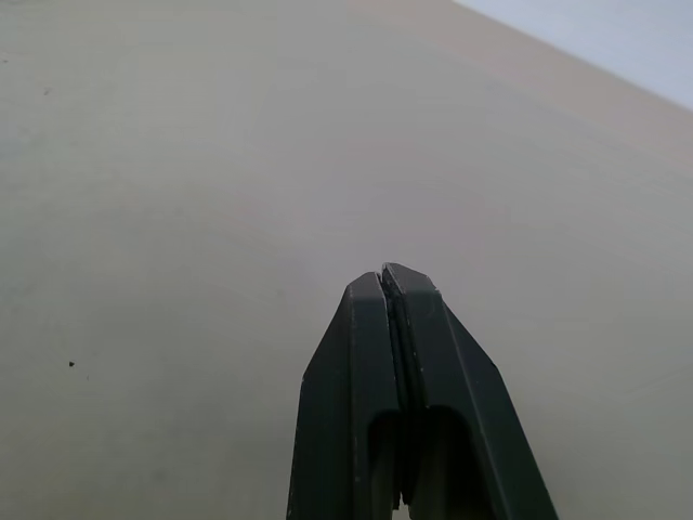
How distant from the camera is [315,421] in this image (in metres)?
0.059

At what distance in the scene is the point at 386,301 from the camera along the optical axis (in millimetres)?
77

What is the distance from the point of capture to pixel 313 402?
61 mm

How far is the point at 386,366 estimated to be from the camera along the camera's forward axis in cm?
6.3

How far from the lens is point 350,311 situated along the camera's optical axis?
7.2 cm

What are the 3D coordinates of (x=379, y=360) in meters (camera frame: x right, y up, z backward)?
(0.006, -0.015, -0.064)

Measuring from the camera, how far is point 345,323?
0.072 metres

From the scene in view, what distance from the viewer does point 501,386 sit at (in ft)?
0.208

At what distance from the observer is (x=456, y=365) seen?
0.063 meters

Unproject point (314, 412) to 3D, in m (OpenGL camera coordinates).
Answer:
(-0.004, -0.021, -0.060)

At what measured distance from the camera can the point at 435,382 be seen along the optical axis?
0.197ft

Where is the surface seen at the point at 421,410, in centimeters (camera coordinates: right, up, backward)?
(1.1, -2.1, -5.8)
